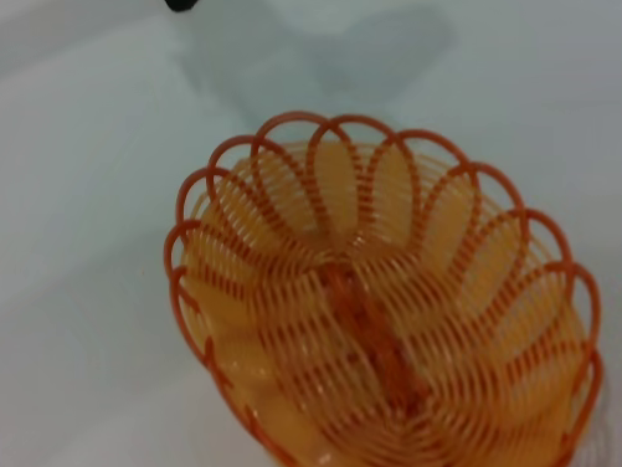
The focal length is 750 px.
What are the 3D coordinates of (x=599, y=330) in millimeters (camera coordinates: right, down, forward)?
(109, 37, 286)

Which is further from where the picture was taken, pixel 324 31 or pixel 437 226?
pixel 324 31

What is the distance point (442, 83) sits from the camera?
1.284ft

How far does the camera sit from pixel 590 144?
35.7 centimetres

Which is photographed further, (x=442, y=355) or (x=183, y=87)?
(x=183, y=87)

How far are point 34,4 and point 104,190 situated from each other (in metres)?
0.170

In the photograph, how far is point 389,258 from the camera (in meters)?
0.303

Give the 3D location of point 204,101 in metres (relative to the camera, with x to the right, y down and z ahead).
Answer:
(-0.054, -0.067, 0.385)

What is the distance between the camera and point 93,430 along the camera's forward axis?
0.262 metres

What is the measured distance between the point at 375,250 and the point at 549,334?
0.080 m

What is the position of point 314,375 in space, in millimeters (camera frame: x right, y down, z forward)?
(1, 51, 270)

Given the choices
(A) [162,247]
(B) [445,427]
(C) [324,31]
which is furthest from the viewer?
(C) [324,31]

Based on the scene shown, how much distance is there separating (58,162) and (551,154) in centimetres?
23.0

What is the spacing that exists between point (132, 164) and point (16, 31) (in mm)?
137

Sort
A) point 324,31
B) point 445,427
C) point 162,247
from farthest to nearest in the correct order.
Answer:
point 324,31, point 162,247, point 445,427

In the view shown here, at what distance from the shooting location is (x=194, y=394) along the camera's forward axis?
0.886 ft

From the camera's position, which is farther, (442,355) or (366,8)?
(366,8)

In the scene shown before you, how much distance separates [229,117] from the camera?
37.6cm

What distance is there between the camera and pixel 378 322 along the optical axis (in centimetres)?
28.0

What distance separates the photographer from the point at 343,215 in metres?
0.315

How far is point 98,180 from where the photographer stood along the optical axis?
34.6 centimetres

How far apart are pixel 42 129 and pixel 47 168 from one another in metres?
0.029

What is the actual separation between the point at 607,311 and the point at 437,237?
0.071m
